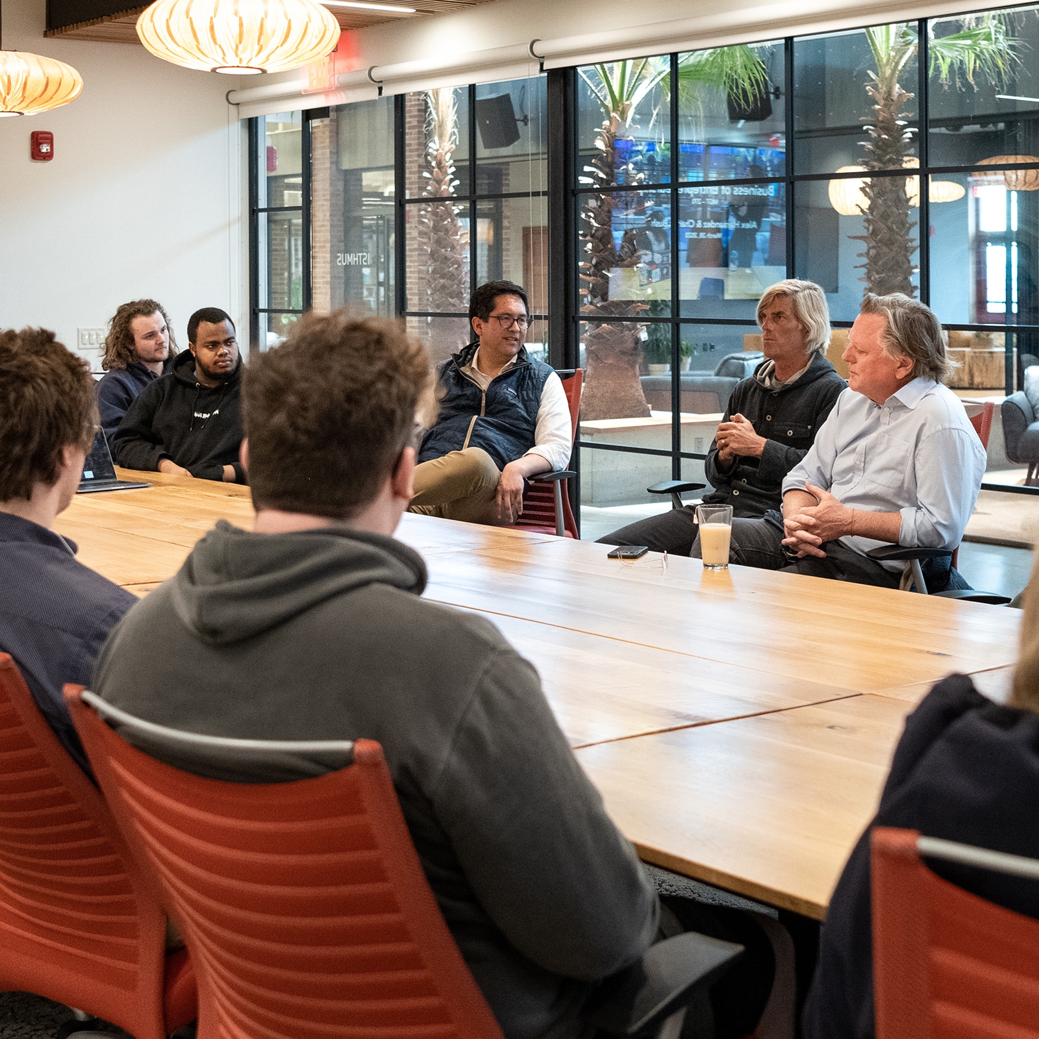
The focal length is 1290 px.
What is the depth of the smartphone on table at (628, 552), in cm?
290.2
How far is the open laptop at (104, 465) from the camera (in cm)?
411.3
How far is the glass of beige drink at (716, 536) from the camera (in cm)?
270.7
